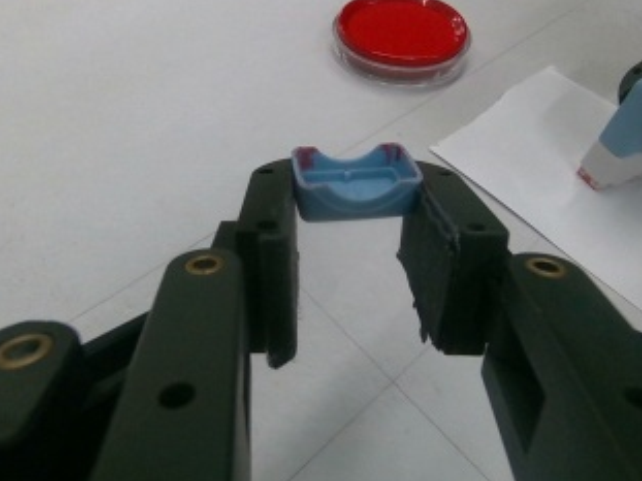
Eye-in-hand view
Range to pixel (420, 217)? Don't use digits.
nine centimetres

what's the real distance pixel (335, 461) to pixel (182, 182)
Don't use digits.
thirteen centimetres

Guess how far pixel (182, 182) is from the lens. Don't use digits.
twenty centimetres

